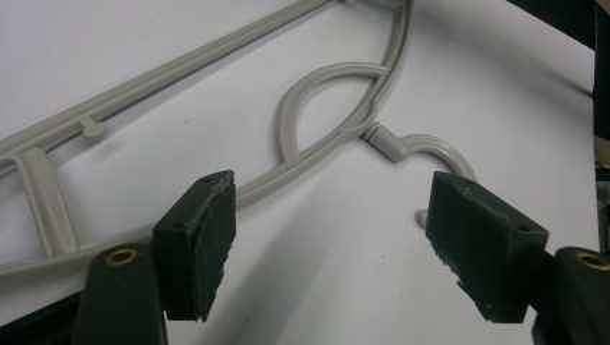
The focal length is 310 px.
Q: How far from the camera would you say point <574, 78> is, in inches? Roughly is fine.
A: roughly 13 in
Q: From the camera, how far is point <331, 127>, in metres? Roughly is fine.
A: roughly 0.20 m
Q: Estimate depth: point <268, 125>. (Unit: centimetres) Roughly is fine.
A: roughly 18 cm
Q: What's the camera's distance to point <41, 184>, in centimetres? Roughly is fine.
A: roughly 13 cm
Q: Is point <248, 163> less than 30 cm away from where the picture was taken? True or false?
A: true
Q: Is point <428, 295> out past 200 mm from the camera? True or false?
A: false
